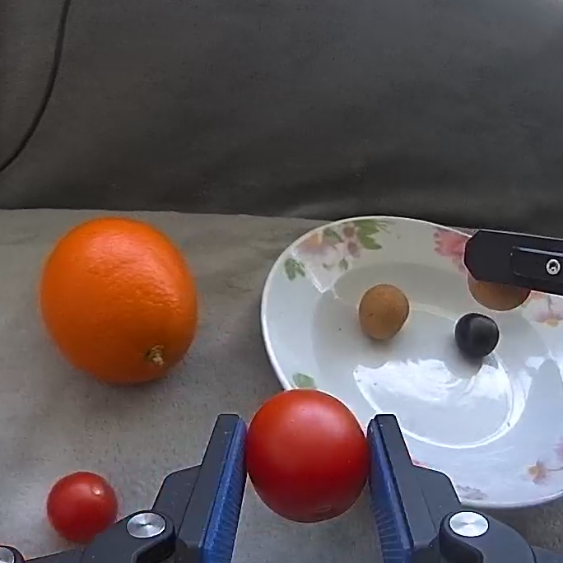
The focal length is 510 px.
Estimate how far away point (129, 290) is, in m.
0.172
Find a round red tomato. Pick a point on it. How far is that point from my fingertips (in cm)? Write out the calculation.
Where the fingertips would meet: at (307, 431), depth ≈ 13.1 cm
Round red tomato: at (305, 448), depth ≈ 10.4 cm
Forward = object depth − fingertip depth = 10.4 − 13.1 = -2.7 cm
Right of the fingertips ≈ 0.0 cm
Down from the fingertips ≈ -0.3 cm
Total distance = √(forward² + right² + down²) = √((-2.7)² + 0.0² + (-0.3)²) = 2.7 cm
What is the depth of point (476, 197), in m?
0.365
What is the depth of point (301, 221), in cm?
31.6
